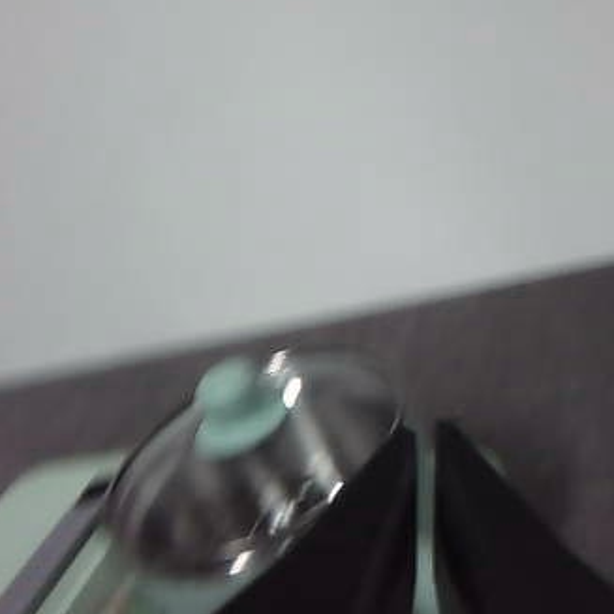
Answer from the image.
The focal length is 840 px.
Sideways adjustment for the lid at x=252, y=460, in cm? Left by 7.9 cm
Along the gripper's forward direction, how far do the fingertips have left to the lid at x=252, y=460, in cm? 22.9 cm
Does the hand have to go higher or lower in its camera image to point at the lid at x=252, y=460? Down
